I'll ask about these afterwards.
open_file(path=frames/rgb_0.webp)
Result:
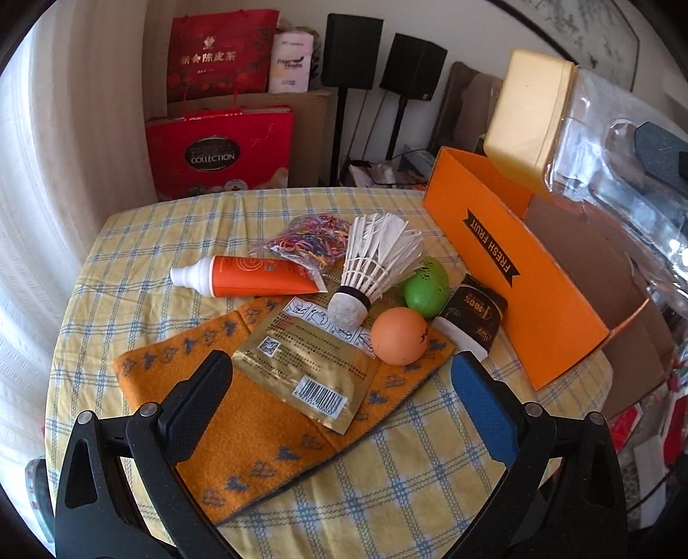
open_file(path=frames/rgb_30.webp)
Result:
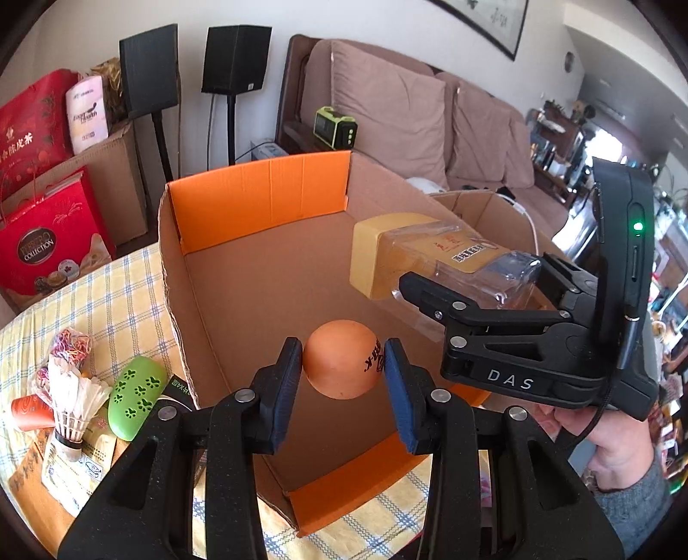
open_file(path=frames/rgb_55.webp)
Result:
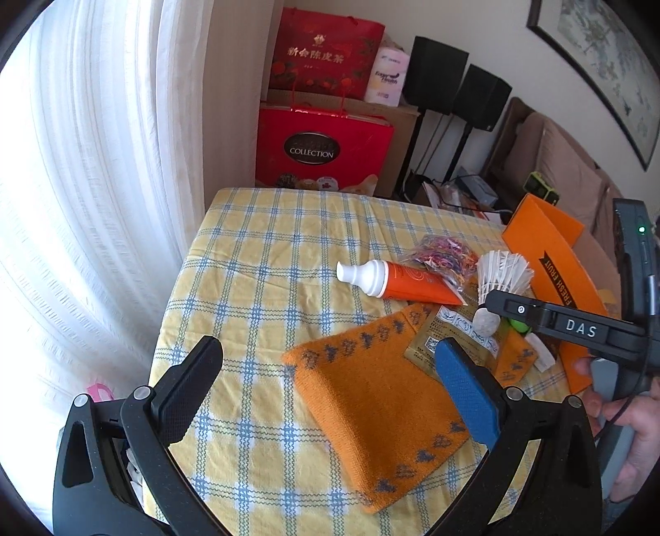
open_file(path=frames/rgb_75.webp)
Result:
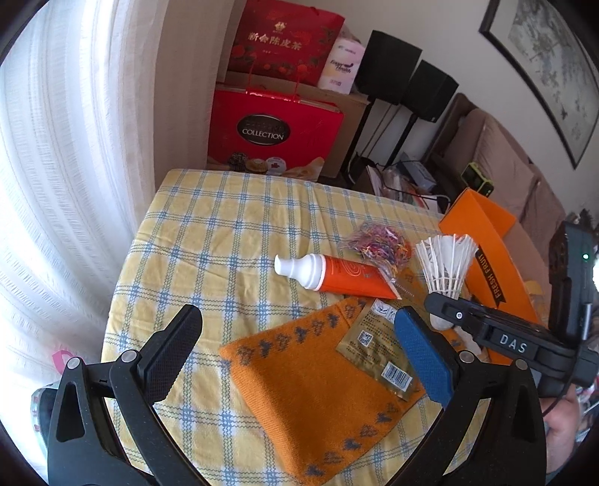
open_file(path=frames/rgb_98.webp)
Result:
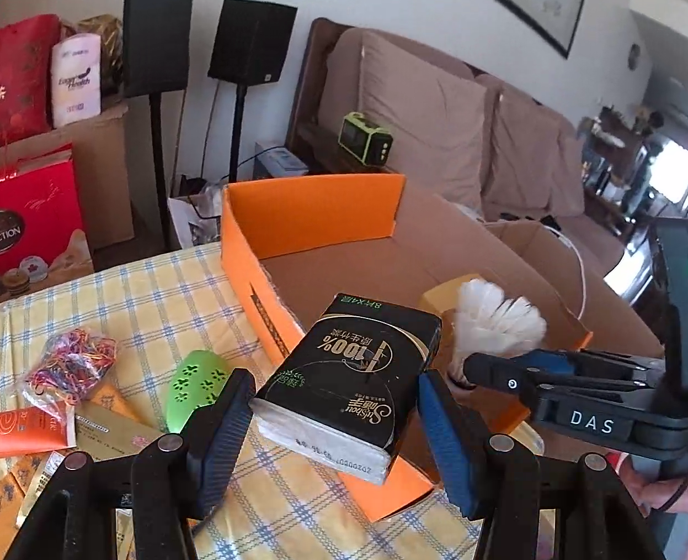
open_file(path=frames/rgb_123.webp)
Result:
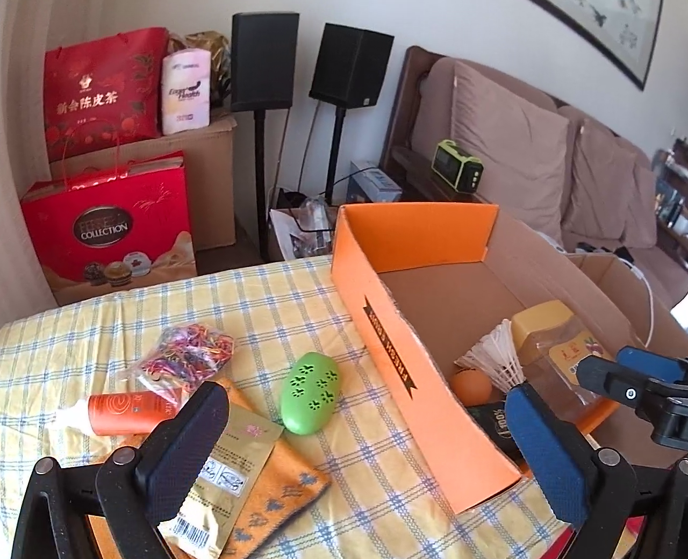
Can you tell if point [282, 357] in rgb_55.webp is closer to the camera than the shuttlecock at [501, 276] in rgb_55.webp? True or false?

True

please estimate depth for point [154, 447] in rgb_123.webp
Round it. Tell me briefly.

7 cm.

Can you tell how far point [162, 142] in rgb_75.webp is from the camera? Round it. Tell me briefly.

The depth is 29 cm.

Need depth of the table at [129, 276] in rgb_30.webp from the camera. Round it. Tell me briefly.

The depth is 24 cm.

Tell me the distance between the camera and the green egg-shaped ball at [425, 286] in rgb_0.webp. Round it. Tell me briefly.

About 21 cm from the camera.

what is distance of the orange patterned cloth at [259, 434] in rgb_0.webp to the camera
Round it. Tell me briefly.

I'd estimate 13 cm.

